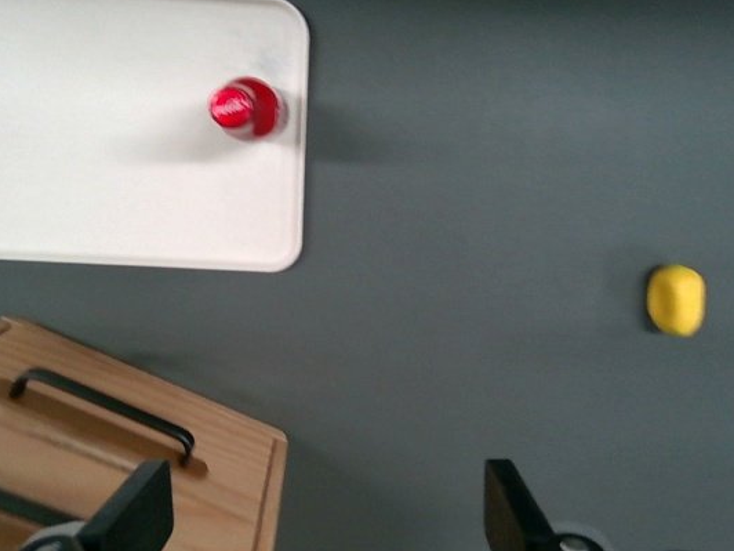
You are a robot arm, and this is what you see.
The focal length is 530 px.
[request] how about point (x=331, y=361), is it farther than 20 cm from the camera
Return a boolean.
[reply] True
